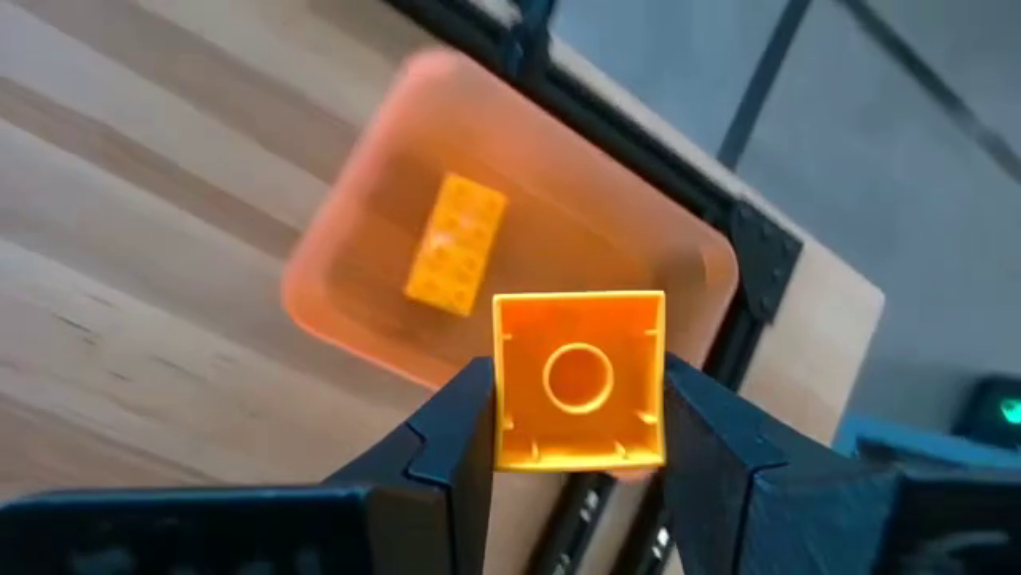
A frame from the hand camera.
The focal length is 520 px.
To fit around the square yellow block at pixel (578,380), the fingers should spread 3.0 cm.
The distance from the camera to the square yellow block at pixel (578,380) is 9.6 cm.
